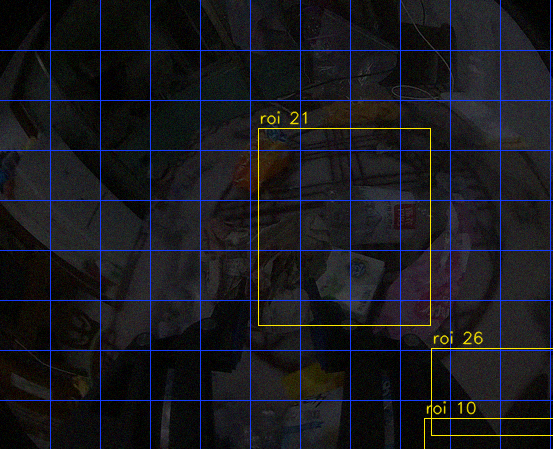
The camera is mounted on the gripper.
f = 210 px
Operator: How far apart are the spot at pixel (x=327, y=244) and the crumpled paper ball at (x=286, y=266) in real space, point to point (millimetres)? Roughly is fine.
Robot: 34
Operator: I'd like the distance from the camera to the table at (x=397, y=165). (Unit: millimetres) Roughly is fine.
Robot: 270
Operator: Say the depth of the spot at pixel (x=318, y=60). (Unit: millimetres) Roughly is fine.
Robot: 312
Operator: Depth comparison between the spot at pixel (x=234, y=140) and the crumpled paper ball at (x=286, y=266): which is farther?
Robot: spot at pixel (x=234, y=140)
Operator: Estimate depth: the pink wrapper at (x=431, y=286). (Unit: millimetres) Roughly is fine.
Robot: 151
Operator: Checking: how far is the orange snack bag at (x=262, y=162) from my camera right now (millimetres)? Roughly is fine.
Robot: 316
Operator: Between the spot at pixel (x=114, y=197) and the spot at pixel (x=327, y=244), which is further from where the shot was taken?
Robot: spot at pixel (x=114, y=197)
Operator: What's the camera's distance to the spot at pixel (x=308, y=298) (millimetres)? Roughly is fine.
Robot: 101
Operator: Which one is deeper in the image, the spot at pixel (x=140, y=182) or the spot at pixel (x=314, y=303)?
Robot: spot at pixel (x=140, y=182)
